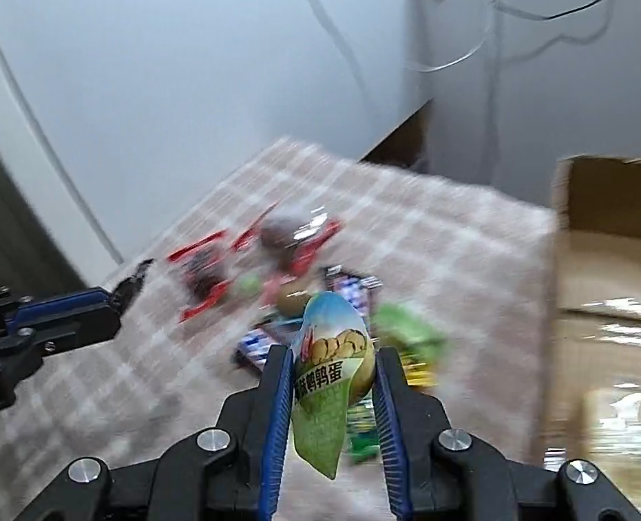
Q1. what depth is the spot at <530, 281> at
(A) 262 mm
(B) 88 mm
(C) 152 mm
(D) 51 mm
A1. (A) 262 mm

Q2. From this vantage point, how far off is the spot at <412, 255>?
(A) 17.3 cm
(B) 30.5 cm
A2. (B) 30.5 cm

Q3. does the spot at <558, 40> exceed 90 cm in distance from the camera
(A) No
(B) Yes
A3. (A) No

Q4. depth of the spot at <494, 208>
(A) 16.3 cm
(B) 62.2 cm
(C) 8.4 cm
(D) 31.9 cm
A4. (D) 31.9 cm

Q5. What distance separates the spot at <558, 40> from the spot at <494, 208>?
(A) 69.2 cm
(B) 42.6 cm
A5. (B) 42.6 cm

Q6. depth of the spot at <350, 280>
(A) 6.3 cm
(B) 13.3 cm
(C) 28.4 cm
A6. (C) 28.4 cm

